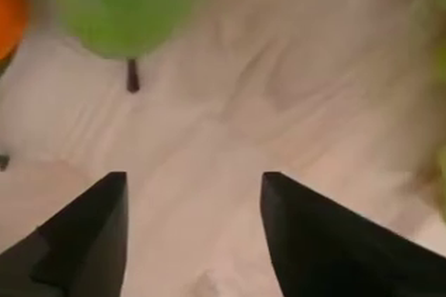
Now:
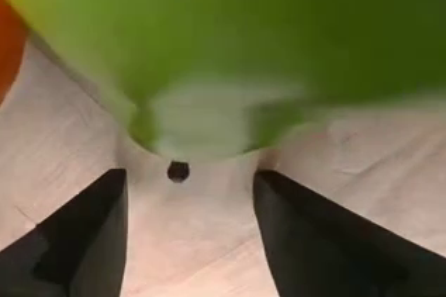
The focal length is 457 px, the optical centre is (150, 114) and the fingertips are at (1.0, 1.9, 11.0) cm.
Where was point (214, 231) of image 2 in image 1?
[169, 126]
